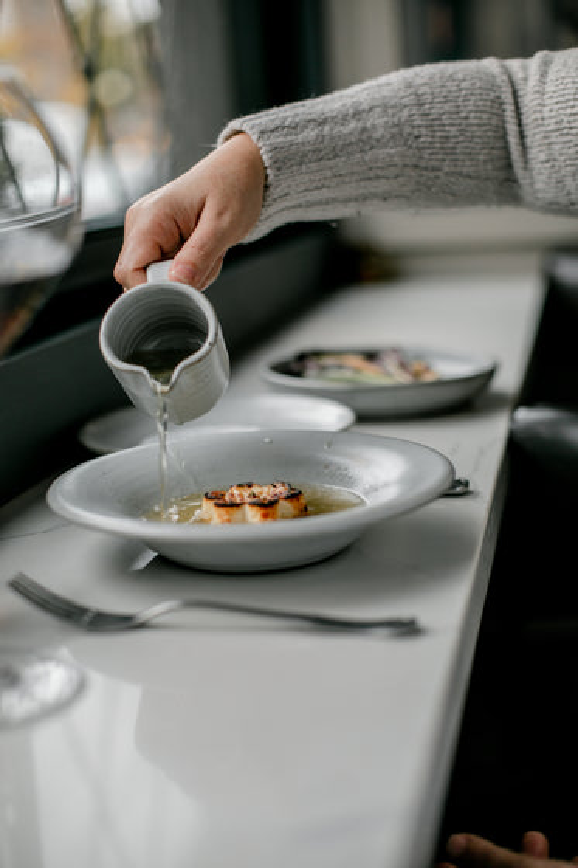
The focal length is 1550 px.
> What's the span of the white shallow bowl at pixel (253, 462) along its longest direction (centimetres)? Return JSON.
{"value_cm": 22.0}
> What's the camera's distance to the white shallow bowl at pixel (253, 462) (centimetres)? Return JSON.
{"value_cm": 90.5}
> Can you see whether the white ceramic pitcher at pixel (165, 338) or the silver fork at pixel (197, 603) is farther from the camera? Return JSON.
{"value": "white ceramic pitcher"}
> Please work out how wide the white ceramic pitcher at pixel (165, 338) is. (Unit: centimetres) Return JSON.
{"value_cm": 6.4}
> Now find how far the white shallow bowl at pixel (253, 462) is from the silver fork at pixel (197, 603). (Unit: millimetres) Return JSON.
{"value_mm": 197}
